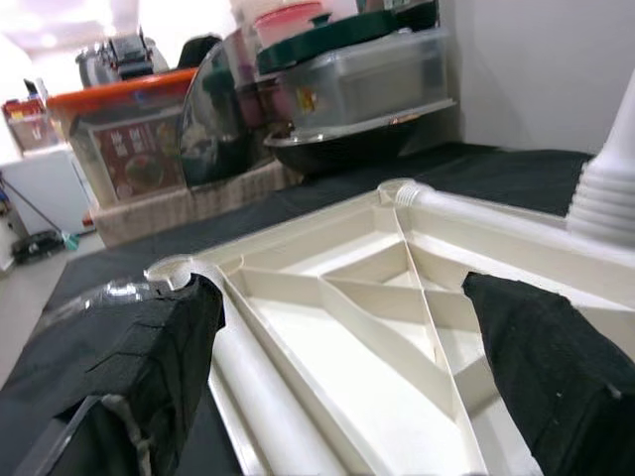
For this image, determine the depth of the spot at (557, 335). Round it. 0.07 meters.
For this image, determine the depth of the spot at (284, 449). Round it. 0.20 meters.
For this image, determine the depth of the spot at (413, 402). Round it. 0.25 meters.
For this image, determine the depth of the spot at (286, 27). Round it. 1.13 meters.
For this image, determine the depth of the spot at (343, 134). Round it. 0.76 meters.
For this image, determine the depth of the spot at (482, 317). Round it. 0.10 meters.
